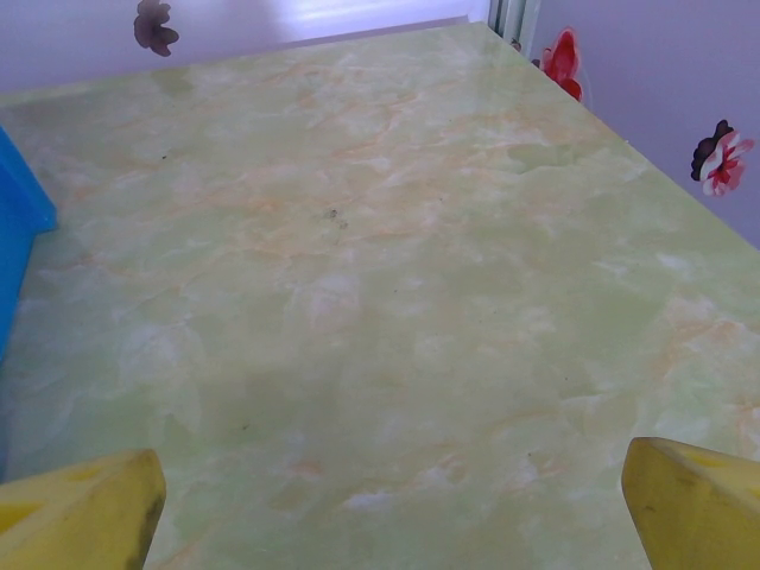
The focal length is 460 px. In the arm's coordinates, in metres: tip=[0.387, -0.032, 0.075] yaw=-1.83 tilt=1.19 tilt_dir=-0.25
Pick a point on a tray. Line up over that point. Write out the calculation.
Tray: at (18, 214)
Where the gripper would land: (397, 551)
Offset right in the image ≈ -0.183 m
Offset up in the image ≈ 0.146 m
Image right, in the arm's axes = (cos(yaw), sin(yaw)) = (cos(-1.83), sin(-1.83)) = (-0.256, -0.967)
Image up, in the arm's axes = (-sin(yaw), cos(yaw)) = (0.967, -0.256)
Move = offset right · image right + offset up · image up = -0.183 · (-0.256, -0.967) + 0.146 · (0.967, -0.256) = (0.188, 0.140) m
Target = tip + move = (0.387, -0.032) + (0.188, 0.140) = (0.575, 0.108) m
Length of the move = √(0.188² + 0.140²) = 0.234 m
Already lined up (within 0.02 m)? 0.234 ≥ 0.02, so no
